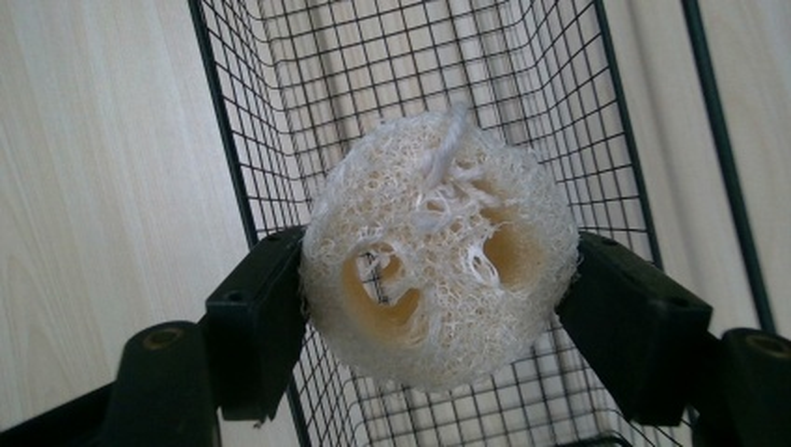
- width across the pale loofah sponge (millimeters): 48
